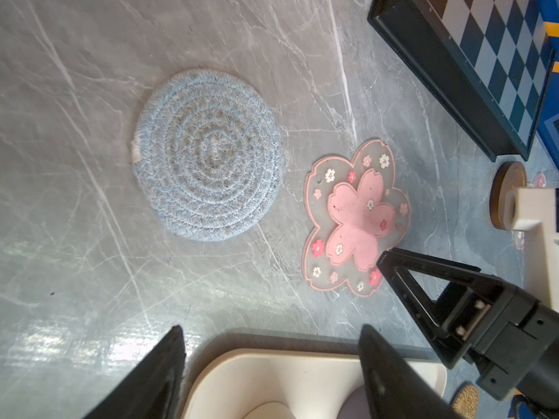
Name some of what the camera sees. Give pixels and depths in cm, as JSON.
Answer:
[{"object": "blue-grey round coaster", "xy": [208, 154], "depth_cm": 15.8}]

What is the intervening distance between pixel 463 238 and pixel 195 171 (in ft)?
1.299

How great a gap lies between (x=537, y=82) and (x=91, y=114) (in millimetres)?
518

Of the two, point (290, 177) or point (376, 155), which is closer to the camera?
point (290, 177)

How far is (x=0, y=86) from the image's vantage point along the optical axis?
0.110m

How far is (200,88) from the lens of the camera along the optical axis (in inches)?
5.95

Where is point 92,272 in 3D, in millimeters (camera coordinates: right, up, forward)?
(-113, -36, 139)

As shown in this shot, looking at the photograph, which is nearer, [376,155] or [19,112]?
[19,112]

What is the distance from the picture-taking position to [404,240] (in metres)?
0.289

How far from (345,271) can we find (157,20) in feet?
0.797

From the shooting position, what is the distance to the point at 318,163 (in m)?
0.211

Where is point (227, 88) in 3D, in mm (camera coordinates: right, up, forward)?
(-36, 78, 159)

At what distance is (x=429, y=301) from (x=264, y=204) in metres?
0.147

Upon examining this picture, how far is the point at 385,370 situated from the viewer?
0.076 meters

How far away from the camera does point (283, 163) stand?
194 millimetres

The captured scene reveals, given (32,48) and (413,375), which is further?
(32,48)

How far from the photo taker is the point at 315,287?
0.747 feet

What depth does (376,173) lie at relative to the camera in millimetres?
249
